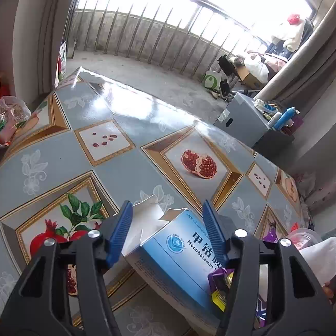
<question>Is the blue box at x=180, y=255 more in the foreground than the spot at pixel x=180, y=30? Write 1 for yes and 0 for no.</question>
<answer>1</answer>
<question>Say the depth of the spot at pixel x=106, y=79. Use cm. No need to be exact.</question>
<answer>Close to 30 cm.</answer>
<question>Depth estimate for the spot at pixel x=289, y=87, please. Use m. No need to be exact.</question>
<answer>Approximately 0.90 m.</answer>
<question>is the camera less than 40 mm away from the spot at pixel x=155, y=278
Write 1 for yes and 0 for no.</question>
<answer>0</answer>
